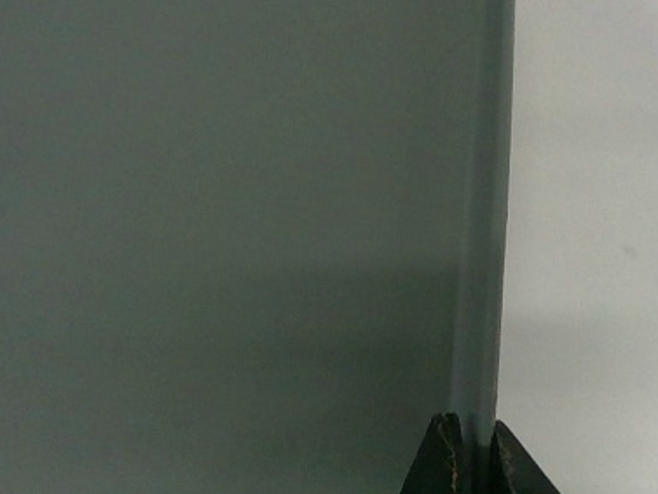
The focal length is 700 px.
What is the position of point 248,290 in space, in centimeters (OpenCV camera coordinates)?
(-1.5, 0.8, 13.1)

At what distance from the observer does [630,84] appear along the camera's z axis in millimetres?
229

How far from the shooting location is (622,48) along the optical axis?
0.24 meters

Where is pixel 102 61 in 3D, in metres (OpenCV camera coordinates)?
(-0.055, -0.045, 0.179)

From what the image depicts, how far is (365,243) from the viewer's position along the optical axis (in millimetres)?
126

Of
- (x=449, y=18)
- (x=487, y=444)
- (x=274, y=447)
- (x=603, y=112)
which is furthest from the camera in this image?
(x=603, y=112)

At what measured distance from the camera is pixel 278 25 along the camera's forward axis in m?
0.16

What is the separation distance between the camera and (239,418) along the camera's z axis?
0.12 m

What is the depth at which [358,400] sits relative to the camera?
0.11 meters

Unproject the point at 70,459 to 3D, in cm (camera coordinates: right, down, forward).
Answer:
(-4.6, 3.8, 12.8)

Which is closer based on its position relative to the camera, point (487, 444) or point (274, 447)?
point (487, 444)

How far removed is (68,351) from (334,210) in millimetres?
59

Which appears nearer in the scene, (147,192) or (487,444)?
(487,444)

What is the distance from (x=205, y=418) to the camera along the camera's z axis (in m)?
0.12

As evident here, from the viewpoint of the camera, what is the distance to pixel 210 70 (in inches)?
6.40

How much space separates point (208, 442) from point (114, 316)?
0.116 ft

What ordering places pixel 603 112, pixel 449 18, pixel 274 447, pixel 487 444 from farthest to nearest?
pixel 603 112
pixel 449 18
pixel 274 447
pixel 487 444

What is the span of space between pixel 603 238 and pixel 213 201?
0.13 metres

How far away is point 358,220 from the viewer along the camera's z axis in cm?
12.9

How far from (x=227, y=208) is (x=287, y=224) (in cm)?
1.5

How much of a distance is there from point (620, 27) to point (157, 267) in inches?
7.31

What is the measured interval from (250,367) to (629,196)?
0.15 m
